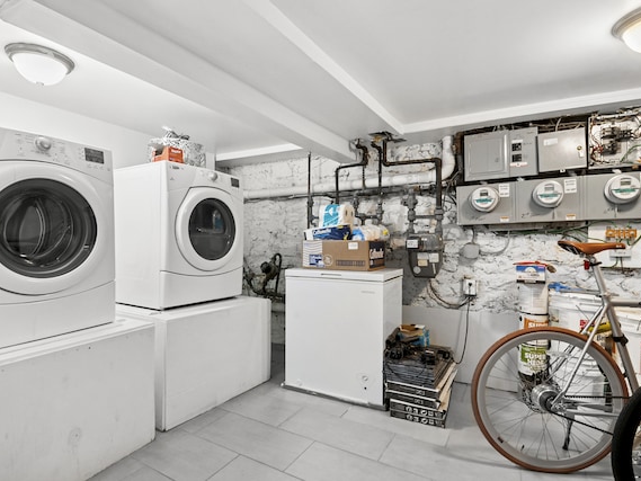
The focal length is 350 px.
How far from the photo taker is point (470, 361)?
3.08 meters

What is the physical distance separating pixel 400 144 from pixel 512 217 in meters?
1.22

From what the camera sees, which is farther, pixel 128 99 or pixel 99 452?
pixel 128 99

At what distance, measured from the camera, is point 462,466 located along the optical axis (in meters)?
1.87

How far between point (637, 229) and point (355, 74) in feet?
7.60

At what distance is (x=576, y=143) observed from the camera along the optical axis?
260cm

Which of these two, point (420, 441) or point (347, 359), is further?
point (347, 359)

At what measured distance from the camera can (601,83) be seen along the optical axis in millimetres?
2322

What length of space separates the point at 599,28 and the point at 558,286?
5.61 feet

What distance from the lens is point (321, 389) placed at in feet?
8.83

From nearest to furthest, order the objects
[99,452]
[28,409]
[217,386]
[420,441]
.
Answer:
[28,409], [99,452], [420,441], [217,386]

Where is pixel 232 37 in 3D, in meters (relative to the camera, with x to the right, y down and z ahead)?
(-0.42, -0.97, 1.65)

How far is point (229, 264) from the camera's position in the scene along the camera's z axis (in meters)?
2.79

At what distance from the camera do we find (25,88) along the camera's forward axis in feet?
8.03

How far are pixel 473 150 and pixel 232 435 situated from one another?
9.11ft

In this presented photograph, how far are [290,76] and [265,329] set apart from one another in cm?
197

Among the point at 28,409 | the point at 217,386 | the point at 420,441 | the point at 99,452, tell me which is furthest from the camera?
the point at 217,386

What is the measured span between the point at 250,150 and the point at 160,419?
2796 millimetres

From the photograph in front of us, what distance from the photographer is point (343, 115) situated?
266cm

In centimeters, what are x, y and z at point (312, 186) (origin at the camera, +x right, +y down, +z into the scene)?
(-9, -60, 383)

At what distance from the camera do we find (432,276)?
3052mm

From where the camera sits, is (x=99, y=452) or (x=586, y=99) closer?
(x=99, y=452)

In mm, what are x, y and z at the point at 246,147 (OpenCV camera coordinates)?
(-828, -1039, 3846)
